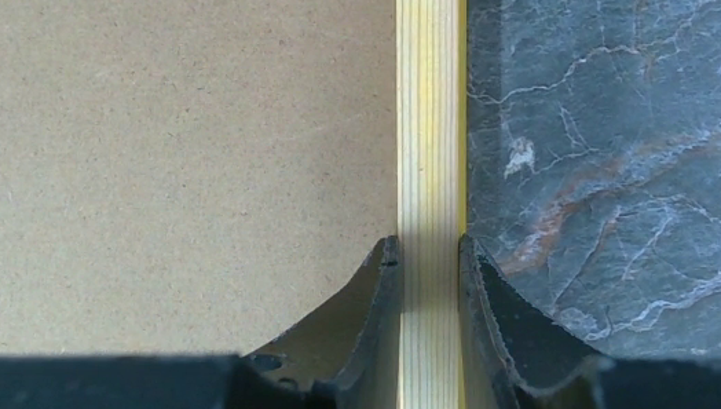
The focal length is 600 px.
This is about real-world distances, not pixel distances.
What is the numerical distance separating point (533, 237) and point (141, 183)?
0.374ft

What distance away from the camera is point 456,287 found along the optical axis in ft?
0.467

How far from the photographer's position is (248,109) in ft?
0.562

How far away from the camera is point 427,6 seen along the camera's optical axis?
0.138 metres

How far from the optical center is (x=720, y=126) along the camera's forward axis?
0.140 metres

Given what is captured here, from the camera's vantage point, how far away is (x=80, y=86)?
0.183 metres

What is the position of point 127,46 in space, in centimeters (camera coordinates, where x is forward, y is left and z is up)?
(17.8, 6.6, 4.6)

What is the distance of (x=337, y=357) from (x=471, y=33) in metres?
0.104

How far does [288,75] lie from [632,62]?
92 mm

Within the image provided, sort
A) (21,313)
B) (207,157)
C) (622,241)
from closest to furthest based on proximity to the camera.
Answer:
1. (622,241)
2. (207,157)
3. (21,313)

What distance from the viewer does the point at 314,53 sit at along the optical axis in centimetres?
16.4

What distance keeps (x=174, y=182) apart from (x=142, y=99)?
25 mm

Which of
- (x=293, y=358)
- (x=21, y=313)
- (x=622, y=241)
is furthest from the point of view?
(x=21, y=313)

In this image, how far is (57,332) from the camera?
197mm

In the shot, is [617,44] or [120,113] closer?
[617,44]

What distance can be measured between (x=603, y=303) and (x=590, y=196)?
0.029 metres

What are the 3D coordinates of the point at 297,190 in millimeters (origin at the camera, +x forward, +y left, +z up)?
(171, 17, 4)

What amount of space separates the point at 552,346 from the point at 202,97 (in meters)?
0.129

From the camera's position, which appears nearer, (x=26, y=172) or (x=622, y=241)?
(x=622, y=241)

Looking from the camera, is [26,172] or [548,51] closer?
[548,51]

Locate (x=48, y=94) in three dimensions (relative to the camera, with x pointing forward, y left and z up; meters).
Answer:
(0.186, 0.091, 0.033)

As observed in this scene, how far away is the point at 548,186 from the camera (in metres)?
0.153

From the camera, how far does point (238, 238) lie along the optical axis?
17.7 centimetres
